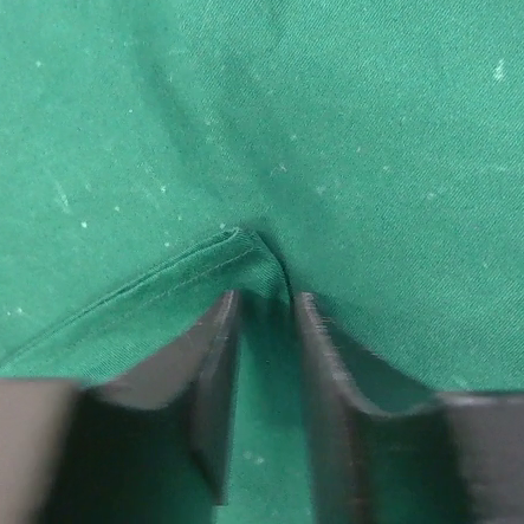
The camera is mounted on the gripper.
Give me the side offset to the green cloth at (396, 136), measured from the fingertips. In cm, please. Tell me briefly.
Close to 3.9cm to the right.
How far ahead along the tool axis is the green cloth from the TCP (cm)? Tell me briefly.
3.3cm along the approach axis.
